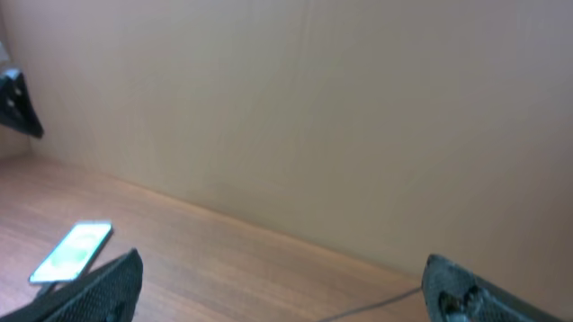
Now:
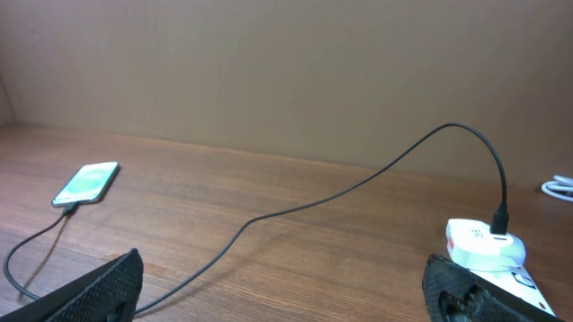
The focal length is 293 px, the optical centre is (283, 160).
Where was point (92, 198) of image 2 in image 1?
[72, 277]
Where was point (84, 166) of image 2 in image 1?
[76, 225]
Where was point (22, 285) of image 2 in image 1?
out of view
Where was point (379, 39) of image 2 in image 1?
[397, 137]
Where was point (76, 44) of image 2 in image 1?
[93, 91]
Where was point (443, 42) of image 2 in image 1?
[468, 152]
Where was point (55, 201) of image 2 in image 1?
[33, 277]
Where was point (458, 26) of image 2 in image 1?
[486, 139]
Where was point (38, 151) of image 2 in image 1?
[38, 197]
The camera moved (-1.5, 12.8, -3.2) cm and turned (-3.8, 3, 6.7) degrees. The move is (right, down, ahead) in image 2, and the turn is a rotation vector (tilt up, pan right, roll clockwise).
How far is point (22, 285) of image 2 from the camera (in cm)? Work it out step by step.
In image 1: out of view, so can't triangulate
Estimated depth ≈ 31.9 cm
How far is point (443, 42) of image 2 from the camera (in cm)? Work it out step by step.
In image 1: (468, 152)
Lens distortion: small
Corrected for the turn = (468, 152) rotated by (3.8, -3, -6.7) degrees = (445, 113)
Shift in y = 113 - 42 = 71 px
Pixels from centre = 113 - 160 = -47 px
Depth = (focal length · move down - pixels from centre · move ahead) / shift = (293 · 12.8 - (-47) · (-3.2)) / 71 = (3750.4 - 150.4) / 71 = 3600 / 71 = 50.7 cm
